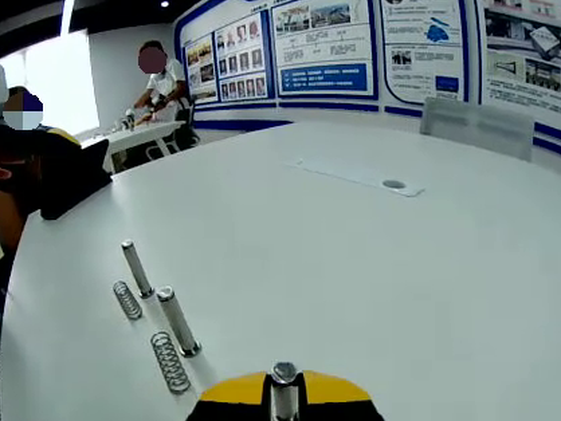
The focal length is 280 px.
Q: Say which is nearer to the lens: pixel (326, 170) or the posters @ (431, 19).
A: pixel (326, 170)
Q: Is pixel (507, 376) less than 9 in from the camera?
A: yes
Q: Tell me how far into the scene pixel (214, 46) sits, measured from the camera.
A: 3332 mm
